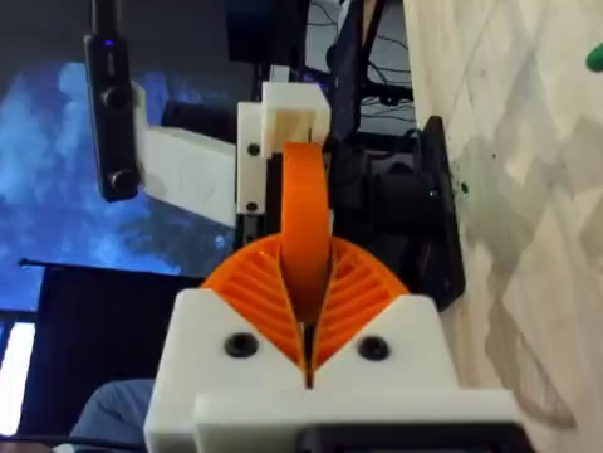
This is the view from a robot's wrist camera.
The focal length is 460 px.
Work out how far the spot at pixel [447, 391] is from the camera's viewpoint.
Roughly 0.116 m.
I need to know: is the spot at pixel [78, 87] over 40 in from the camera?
yes
